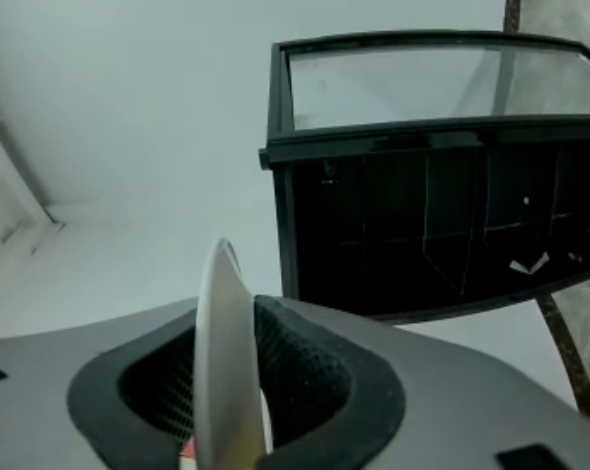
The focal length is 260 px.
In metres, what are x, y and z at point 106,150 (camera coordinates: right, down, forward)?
(-0.957, -0.400, 1.044)

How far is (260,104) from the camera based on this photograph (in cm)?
94.0

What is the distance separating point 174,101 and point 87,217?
1066mm

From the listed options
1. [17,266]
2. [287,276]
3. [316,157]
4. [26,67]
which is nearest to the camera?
[316,157]

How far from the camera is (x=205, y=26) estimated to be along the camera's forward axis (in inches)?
27.22

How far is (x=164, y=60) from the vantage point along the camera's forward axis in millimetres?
763

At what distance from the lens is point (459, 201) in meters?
0.714

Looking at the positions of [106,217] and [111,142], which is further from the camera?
[106,217]

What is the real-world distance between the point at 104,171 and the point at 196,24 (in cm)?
94.2

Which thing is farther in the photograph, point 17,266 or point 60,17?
point 17,266

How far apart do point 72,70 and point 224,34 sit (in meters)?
0.741

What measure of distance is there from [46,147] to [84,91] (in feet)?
1.750

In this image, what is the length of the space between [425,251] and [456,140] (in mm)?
450

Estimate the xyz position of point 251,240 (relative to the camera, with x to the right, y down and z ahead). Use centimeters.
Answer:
(-20.5, 3.2, 123.5)

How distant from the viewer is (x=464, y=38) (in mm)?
502

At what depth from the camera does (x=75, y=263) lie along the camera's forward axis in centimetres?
116.2

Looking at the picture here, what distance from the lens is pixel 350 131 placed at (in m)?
0.359

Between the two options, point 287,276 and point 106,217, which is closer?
point 287,276

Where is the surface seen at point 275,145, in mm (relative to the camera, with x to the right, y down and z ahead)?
(-27, -133, 371)

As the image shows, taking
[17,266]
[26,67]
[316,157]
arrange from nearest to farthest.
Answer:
[316,157] < [26,67] < [17,266]

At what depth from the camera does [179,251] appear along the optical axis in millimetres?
1214

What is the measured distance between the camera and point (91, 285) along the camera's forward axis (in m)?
1.071

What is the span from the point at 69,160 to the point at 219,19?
3.834ft
